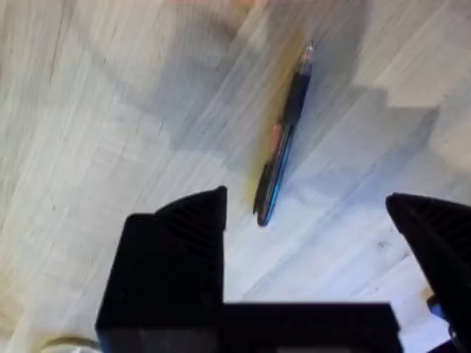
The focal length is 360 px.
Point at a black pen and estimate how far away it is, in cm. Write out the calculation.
Pixel: (270, 182)
Edge pixels: (258, 222), (310, 41)
Apparent span = sqrt((310 - 258)**2 + (222 - 41)**2) = 188 px
Actual span ~ 14.0 cm
Depth = focal length * actual span / apparent span = 360 * 14.0 / 188 = 26.8 cm
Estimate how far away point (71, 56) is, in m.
0.235
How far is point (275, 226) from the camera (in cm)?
30.2
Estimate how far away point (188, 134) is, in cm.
26.0
